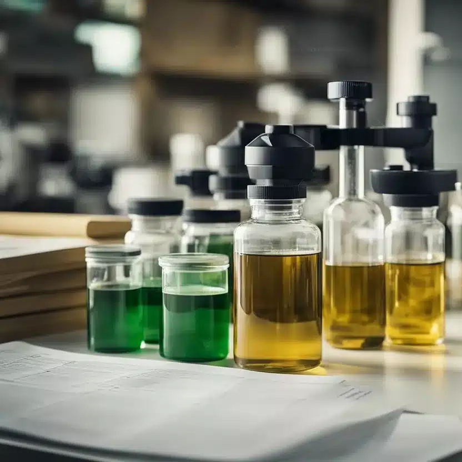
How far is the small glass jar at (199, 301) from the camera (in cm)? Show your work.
Edge pixels: (194, 253), (194, 361)
Actual size ≈ 13.2 cm
Apparent size = 361 - 253 = 108 px
Focal length ≈ 860 px
Distance from the camera = focal length × actual size / apparent size = 860 × 13.2 / 108 = 105.1 cm
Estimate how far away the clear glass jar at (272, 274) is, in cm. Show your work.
Edge pixels: (277, 200), (276, 371)
Actual size ≈ 19.5 cm
Apparent size = √((277 - 276)² + (371 - 200)²) = 171 px
Distance from the camera = focal length × actual size / apparent size = 860 × 19.5 / 171 = 98.1 cm
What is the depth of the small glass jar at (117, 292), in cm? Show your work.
Edge pixels: (113, 244), (115, 353)
Actual size ≈ 13.8 cm
Apparent size = √((115 - 113)² + (353 - 244)²) = 109 px
Distance from the camera = focal length × actual size / apparent size = 860 × 13.8 / 109 = 108.9 cm
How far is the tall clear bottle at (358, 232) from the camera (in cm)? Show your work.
Edge pixels: (354, 80), (353, 350)
Actual size ≈ 35.6 cm
Apparent size = √((354 - 353)² + (350 - 80)²) = 270 px
Distance from the camera = focal length × actual size / apparent size = 860 × 35.6 / 270 = 113.4 cm
